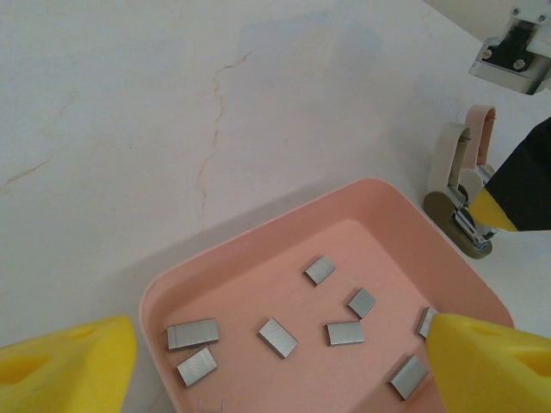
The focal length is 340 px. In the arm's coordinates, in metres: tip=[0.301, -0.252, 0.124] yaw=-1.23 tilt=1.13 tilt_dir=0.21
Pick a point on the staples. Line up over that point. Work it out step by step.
Staples: pixel (277, 338)
Going straight down, the gripper lands at: (229, 394)
Gap right in the picture ≈ 0.025 m
Gap up in the picture ≈ 0.028 m
Picture right, in the arm's axes = (cos(yaw), sin(yaw)) = (cos(-1.23), sin(-1.23)) = (0.334, -0.942)
Picture up, in the arm's axes = (-sin(yaw), cos(yaw)) = (0.942, 0.334)
Move = gap right × picture right + gap up × picture up = 0.025 × (0.334, -0.942) + 0.028 × (0.942, 0.334) = (0.035, -0.014) m
New position = tip + move = (0.301, -0.252) + (0.035, -0.014) = (0.336, -0.266) m
Length of the move = √(0.035² + (-0.014)²) = 0.038 m
Lined up before moving (within 0.02 m)? 0.038 ≥ 0.02, so no
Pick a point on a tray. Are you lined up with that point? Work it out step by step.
Tray: pixel (259, 245)
Going straight down, the gripper lands at: (229, 394)
Gap right in the picture ≈ 0.009 m
Gap up in the picture ≈ 0.075 m
Picture right, in the arm's axes = (cos(yaw), sin(yaw)) = (cos(-1.23), sin(-1.23)) = (0.334, -0.942)
Picture up, in the arm's axes = (-sin(yaw), cos(yaw)) = (0.942, 0.334)
Move = gap right × picture right + gap up × picture up = 0.009 × (0.334, -0.942) + 0.075 × (0.942, 0.334) = (0.074, 0.017) m
New position = tip + move = (0.301, -0.252) + (0.074, 0.017) = (0.375, -0.235) m
Length of the move = √(0.074² + 0.017²) = 0.076 m
Lined up (within 0.02 m)? 0.076 ≥ 0.02, so no
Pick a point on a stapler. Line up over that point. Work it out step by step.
Stapler: pixel (448, 168)
Going straight down, the gripper lands at: (229, 394)
Gap right in the picture ≈ 0.150 m
Gap up in the picture ≈ 0.151 m
Picture right, in the arm's axes = (cos(yaw), sin(yaw)) = (cos(-1.23), sin(-1.23)) = (0.334, -0.942)
Picture up, in the arm's axes = (-sin(yaw), cos(yaw)) = (0.942, 0.334)
Move = gap right × picture right + gap up × picture up = 0.150 × (0.334, -0.942) + 0.151 × (0.942, 0.334) = (0.192, -0.091) m
New position = tip + move = (0.301, -0.252) + (0.192, -0.091) = (0.493, -0.343) m
Length of the move = √(0.192² + (-0.091)²) = 0.212 m
Lined up before moving (within 0.02 m)? 0.212 ≥ 0.02, so no
